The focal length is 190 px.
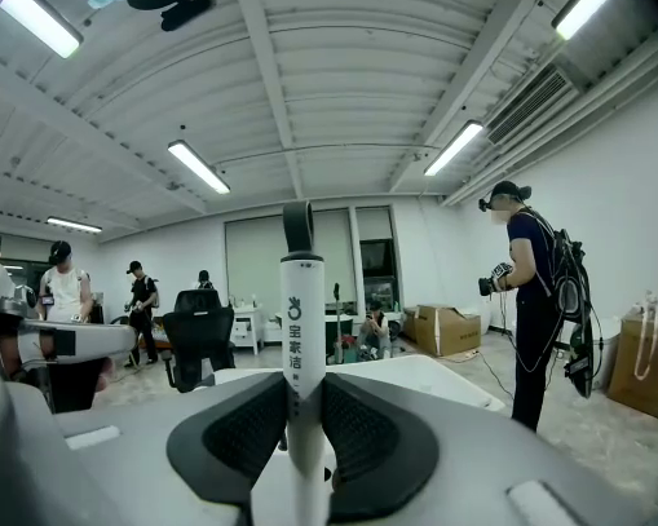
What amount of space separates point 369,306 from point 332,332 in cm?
102.3

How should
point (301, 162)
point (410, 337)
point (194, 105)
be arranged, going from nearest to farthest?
point (194, 105), point (301, 162), point (410, 337)

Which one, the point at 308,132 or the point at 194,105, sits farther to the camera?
the point at 308,132

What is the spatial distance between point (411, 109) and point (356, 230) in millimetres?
2168

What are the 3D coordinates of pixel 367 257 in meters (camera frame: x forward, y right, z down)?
(3.701, 0.738, -0.100)

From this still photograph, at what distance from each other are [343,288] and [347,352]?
60.46 inches

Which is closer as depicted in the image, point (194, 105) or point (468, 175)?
point (194, 105)

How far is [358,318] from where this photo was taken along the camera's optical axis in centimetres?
341.7

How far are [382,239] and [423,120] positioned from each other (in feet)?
7.132

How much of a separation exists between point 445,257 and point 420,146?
88.40 inches

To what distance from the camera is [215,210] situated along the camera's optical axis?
127.28 inches

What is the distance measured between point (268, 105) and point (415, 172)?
251.5 cm

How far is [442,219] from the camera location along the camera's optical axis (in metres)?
3.655

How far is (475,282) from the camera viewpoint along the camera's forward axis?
3293 mm

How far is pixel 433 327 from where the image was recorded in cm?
232.7

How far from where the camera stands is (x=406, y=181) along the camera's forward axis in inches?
132.58

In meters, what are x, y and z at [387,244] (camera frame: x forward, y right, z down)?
(3.740, 1.126, -0.352)

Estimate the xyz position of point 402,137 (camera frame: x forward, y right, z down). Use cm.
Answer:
(223.9, 96.9, -160.4)

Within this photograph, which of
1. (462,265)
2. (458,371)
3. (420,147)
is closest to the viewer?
(458,371)

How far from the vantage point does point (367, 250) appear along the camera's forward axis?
12.179ft

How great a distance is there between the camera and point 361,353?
7.961 feet

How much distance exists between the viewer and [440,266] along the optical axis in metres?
3.528

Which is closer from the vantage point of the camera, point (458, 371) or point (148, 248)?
point (458, 371)
